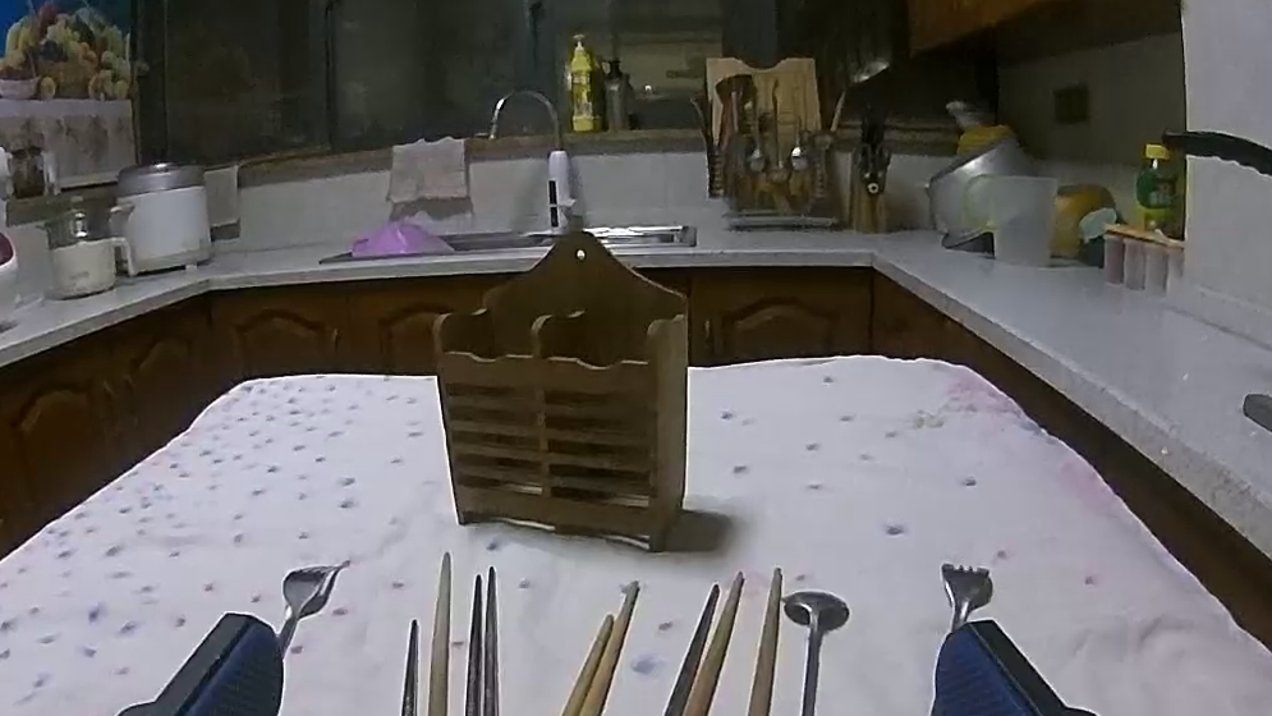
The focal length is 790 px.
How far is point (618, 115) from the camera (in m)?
1.963
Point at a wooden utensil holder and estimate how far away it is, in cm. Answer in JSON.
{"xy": [563, 379], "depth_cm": 45.9}
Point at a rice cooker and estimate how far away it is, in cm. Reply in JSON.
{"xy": [165, 211], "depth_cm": 171.0}
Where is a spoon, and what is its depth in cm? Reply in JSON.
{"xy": [812, 610], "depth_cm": 38.9}
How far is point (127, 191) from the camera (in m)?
1.695
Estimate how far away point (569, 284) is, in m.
0.511
